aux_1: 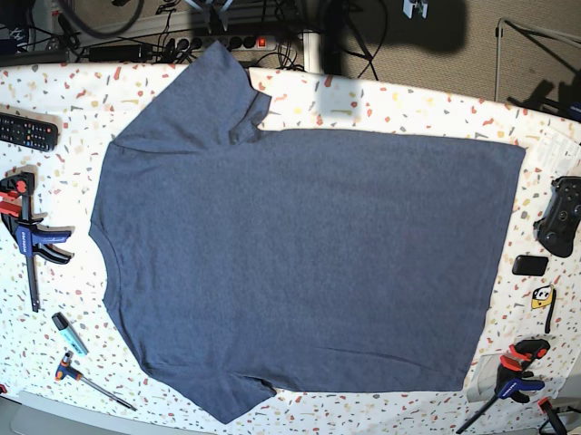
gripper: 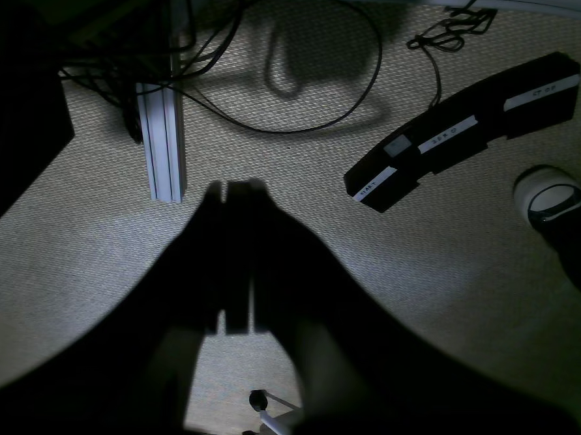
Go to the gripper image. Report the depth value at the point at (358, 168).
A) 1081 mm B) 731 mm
B)
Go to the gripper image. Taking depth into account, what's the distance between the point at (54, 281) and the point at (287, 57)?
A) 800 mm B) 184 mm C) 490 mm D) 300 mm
A)
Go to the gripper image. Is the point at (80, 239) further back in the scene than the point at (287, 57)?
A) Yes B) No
A)
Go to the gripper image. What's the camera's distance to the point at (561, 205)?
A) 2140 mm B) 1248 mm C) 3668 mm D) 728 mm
D)
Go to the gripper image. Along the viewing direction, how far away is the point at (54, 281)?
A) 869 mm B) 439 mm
A)
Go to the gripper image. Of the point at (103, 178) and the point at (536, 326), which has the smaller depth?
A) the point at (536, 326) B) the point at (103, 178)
B)
